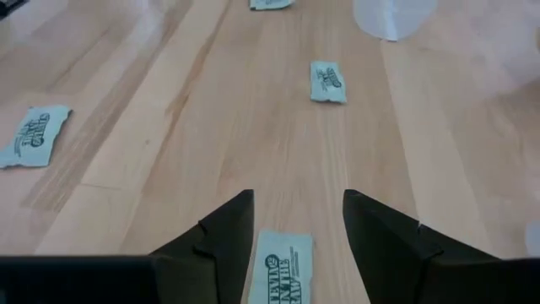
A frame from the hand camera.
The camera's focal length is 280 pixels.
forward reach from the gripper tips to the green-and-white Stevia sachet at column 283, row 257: 4 centimeters.
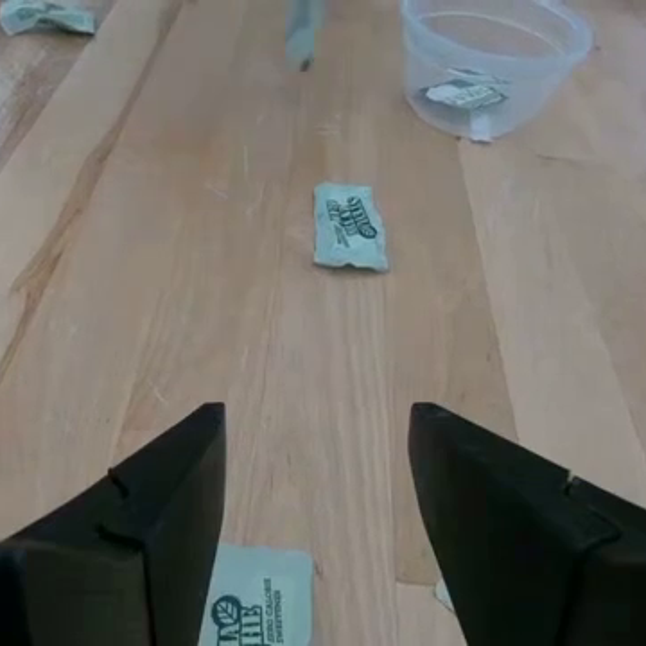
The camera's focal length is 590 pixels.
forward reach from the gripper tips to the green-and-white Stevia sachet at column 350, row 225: 18 centimeters.
